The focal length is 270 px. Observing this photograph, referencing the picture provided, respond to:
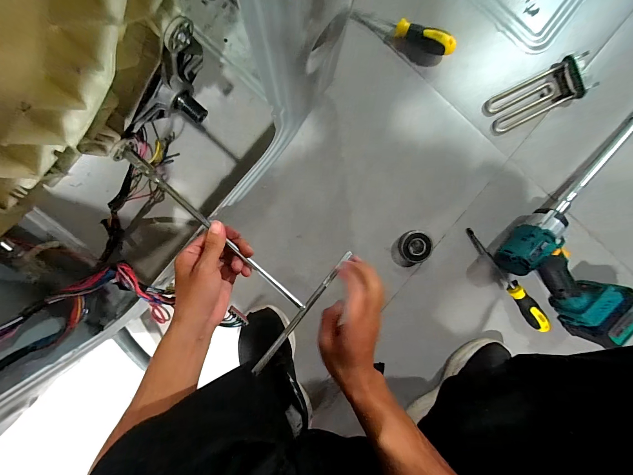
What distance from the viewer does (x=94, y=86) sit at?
7.87 inches

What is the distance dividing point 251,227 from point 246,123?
18.3 centimetres

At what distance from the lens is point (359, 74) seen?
46.0 centimetres

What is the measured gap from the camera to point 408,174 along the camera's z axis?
496 mm

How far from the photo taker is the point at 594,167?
48.7 centimetres

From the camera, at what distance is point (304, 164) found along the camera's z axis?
1.599ft

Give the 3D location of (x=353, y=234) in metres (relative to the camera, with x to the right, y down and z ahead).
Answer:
(0.070, -0.006, 0.516)

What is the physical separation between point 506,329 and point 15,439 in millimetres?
1334

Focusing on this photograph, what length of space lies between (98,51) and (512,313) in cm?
69.2

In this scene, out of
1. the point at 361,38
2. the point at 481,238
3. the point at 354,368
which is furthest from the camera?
the point at 481,238

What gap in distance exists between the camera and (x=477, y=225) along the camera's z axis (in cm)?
51.0

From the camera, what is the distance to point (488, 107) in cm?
48.5

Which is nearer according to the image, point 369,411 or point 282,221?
point 369,411

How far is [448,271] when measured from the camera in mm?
537

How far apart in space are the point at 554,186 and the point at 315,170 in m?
0.45

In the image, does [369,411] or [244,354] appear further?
[244,354]

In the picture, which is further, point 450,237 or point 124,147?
point 450,237

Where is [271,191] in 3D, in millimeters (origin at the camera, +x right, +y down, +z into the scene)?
(-82, -85, 498)

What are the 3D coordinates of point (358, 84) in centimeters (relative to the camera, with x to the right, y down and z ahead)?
(7.1, -26.1, 46.2)

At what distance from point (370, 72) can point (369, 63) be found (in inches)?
0.55

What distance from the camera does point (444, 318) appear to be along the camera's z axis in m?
0.54

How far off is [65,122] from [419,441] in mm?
433

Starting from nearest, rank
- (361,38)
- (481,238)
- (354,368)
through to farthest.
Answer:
(354,368) < (361,38) < (481,238)
